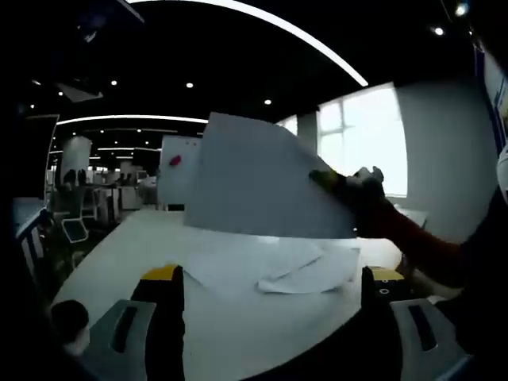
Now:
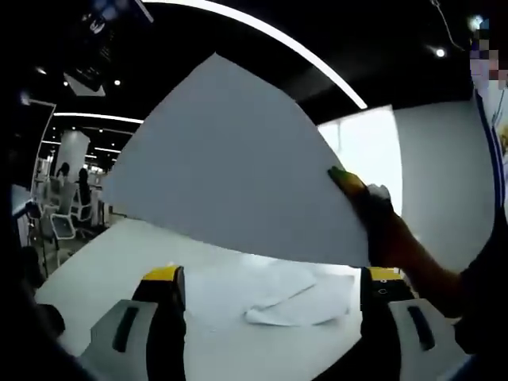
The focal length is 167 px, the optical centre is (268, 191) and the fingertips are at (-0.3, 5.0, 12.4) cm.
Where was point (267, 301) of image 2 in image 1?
[276, 272]
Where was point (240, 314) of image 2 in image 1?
[252, 285]
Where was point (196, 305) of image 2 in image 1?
[210, 280]
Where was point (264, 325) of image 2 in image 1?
[275, 293]
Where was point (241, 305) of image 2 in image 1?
[252, 277]
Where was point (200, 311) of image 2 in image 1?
[214, 285]
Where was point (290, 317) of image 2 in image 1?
[298, 286]
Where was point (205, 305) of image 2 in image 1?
[219, 280]
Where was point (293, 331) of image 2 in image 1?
[301, 298]
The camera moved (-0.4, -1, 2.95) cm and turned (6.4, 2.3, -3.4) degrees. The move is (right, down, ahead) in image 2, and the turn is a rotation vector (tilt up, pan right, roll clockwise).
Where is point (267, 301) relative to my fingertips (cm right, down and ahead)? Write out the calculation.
In image 1: (276, 272)
Lens distortion: too large to triangulate
Depth by eye ≈ 31.2 cm
Right of the camera ≈ -0.3 cm
Down from the camera ≈ 24.3 cm
From the fingertips = (right, down, depth) − fingertips = (-0.3, 24.3, 31.2) − (-0.3, 5.0, 12.4) = (0.0, 19.3, 18.8) cm
Between the fingers? no
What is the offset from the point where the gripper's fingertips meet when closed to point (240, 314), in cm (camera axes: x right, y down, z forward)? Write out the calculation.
In image 1: (252, 285)
Lens distortion: too large to triangulate
Depth by eye ≈ 24.9 cm
Right of the camera ≈ -5.4 cm
Down from the camera ≈ 23.3 cm
From the fingertips = (right, down, depth) − fingertips = (-5.4, 23.3, 24.9) − (-0.3, 5.0, 12.4) = (-5.1, 18.3, 12.5) cm
Between the fingers? no
